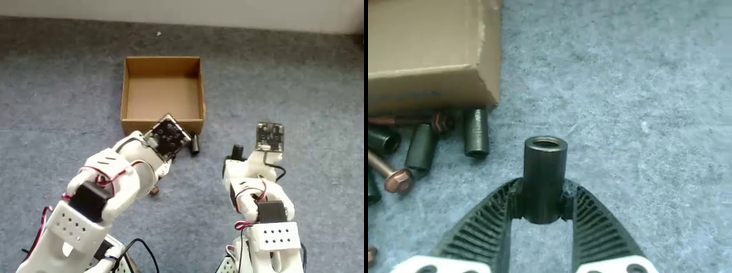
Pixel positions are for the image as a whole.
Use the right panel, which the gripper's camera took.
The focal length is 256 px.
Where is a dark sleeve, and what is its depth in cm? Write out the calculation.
Pixel: (545, 177)
Edges: (541, 223), (546, 136)
Apparent size = √((546 − 541)² + (223 − 136)²) = 87 px
True size ≈ 3.7 cm
Depth = focal length × true size / apparent size = 256 × 3.7 / 87 = 10.9 cm
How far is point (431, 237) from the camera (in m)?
0.186
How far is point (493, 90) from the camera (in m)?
0.201
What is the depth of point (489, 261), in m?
0.077
